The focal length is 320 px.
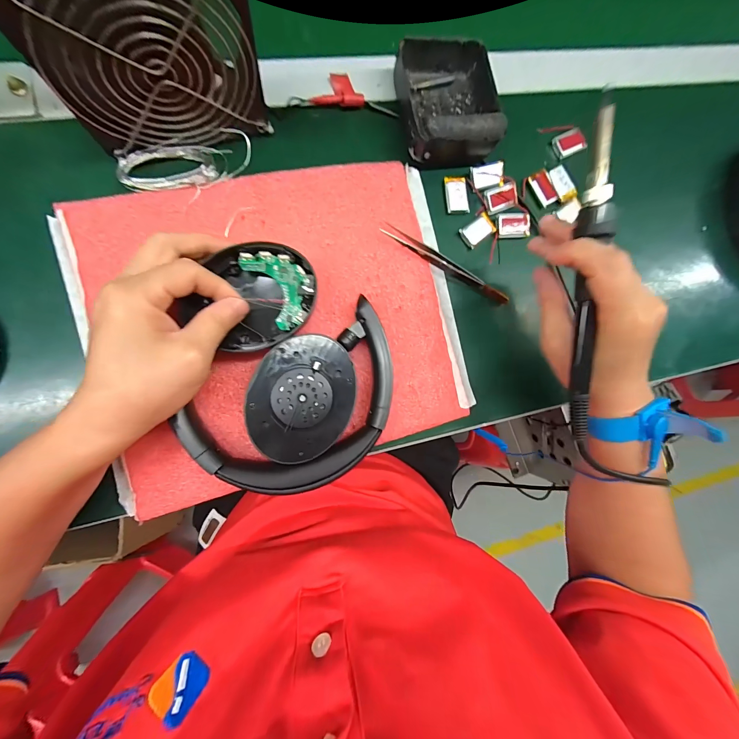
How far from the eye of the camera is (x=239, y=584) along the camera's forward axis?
0.748 feet

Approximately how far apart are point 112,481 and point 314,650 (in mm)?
178

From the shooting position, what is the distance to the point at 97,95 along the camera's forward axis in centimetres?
19.3

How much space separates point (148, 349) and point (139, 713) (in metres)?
0.181

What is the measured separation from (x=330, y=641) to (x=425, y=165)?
356 mm

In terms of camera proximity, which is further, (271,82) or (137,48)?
(271,82)

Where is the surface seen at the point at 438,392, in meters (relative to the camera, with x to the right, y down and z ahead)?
(0.058, 0.019, 0.268)

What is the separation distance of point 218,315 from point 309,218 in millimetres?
115

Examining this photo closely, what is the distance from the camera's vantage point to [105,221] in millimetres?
234

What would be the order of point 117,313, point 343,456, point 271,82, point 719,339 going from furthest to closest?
point 719,339 → point 271,82 → point 343,456 → point 117,313

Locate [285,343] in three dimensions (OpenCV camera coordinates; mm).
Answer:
(-59, -18, 224)

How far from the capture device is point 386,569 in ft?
0.773

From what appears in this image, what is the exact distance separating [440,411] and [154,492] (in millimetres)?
223

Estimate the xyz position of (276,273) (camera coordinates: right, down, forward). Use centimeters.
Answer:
(-6.7, -6.9, 23.2)

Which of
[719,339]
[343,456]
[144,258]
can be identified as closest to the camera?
[144,258]

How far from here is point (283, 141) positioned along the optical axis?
0.264m

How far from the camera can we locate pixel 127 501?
0.229m

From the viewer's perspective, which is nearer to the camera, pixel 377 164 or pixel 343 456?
pixel 343 456

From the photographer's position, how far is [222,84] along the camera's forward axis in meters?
0.214

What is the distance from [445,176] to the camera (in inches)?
11.20

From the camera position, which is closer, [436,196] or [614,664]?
[614,664]

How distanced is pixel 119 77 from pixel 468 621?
15.36 inches

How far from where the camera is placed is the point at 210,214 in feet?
0.803
